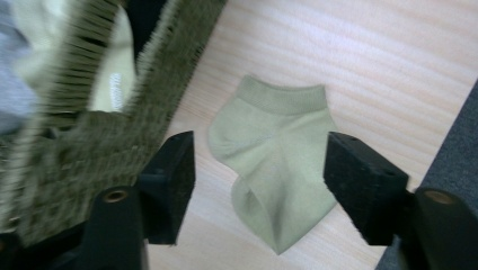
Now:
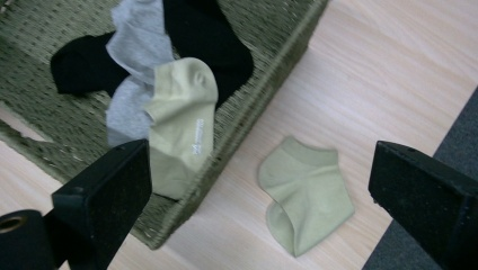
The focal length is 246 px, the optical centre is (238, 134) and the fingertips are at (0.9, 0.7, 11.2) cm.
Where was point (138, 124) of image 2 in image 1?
[19, 94]
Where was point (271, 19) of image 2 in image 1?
out of view
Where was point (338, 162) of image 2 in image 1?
[327, 104]
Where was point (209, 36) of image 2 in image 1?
out of view
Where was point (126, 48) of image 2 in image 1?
out of view
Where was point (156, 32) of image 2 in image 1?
out of view
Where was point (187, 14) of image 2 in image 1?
out of view
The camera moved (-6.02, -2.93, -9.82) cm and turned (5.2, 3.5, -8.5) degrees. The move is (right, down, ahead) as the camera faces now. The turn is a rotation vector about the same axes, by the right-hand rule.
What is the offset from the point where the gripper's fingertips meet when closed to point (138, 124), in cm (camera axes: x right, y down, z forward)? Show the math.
In image 1: (19, 94)
Lens distortion: small
Corrected for the turn = (19, 94) rotated by (-5.2, -3.5, 8.5) degrees = (2, 81)
Shift in x = 2 - 138 = -136 px
Pixels from centre = 2 - 238 = -236 px
Depth = (focal length · move right - pixels from centre · move ahead) / shift = (246 · (-6.02) - (-236) · (-9.82)) / (-136) = (-1480.92 - 2317.52) / (-136) = -3798.44 / (-136) = 27.9 cm
Right of the camera ≈ -11.5 cm
Down from the camera ≈ -1.2 cm
From the fingertips = (right, down, depth) - fingertips = (-11.5, -1.2, 27.9) - (0.9, 0.7, 11.2) = (-12.4, -1.9, 16.7) cm
Would the fingertips close on that exact spot? no
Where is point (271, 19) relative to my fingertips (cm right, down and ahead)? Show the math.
In image 1: out of view, so can't triangulate
Estimated depth ≈ 29.6 cm
Right of the camera ≈ 3.9 cm
Down from the camera ≈ -14.0 cm
From the fingertips = (right, down, depth) - fingertips = (3.9, -14.0, 29.6) - (0.9, 0.7, 11.2) = (3.0, -14.7, 18.4) cm
Would the fingertips close on that exact spot? no
